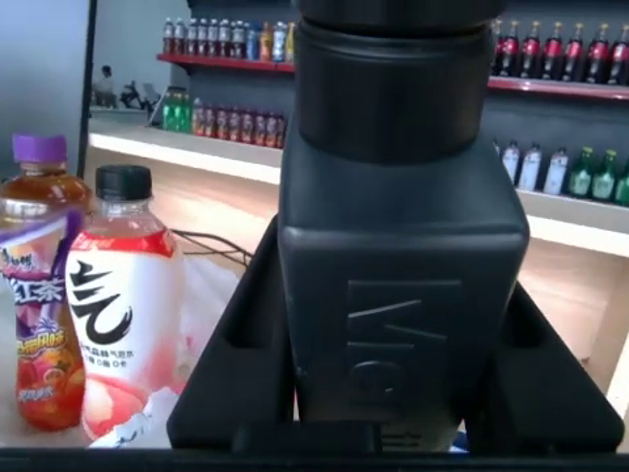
Q: Please tell me the depth of the spot at 96,152 as seen from the camera.
A: Around 65.8 centimeters
Q: The spot at 181,197 closer than the spot at 265,369? Answer yes or no.
A: No
Q: distance from the spot at 307,72 to the spot at 181,197?
A: Around 64.4 centimeters
Q: Compute the norm of the vector from the spot at 265,369 to the spot at 545,79.
A: Around 175.2 centimeters
Q: Would the spot at 545,79 be more than 60 centimeters from the camera in this shot? Answer yes or no.
A: Yes
